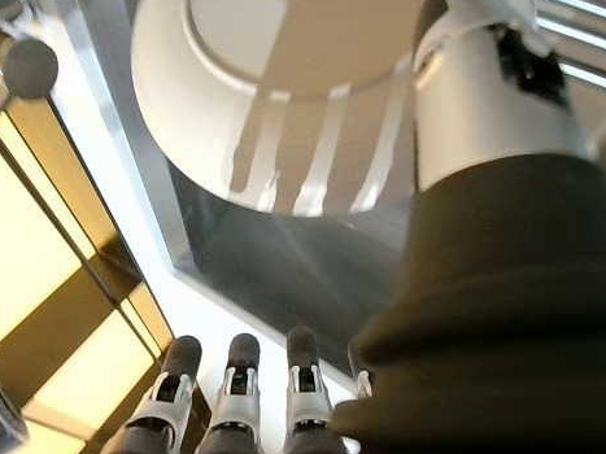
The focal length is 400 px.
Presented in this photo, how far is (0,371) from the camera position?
0.56 m

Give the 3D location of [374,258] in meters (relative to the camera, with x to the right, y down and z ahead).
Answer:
(0.109, 0.050, 0.621)

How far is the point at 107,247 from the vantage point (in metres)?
0.67

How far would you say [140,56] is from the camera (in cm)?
20.2

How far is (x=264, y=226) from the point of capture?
2.177 feet

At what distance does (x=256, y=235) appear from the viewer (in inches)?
26.07

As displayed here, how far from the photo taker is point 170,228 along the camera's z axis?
602mm

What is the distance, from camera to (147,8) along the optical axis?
0.20 m

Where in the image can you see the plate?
[300, 71]

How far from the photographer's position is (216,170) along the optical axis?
0.19 meters
